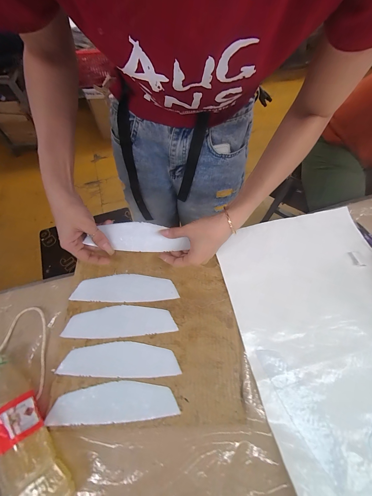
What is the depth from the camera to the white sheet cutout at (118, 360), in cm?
33.4
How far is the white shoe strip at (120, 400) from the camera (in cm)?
31.1
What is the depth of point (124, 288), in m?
0.381
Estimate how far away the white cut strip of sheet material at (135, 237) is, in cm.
37.5
